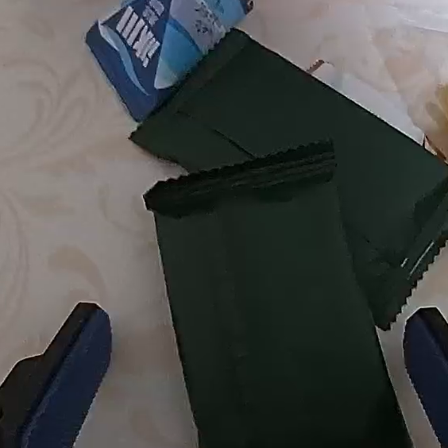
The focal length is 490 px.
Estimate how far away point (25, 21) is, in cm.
17.2
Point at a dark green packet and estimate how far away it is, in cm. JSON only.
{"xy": [300, 426], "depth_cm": 10.0}
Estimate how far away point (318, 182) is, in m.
0.127
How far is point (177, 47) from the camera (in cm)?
14.9
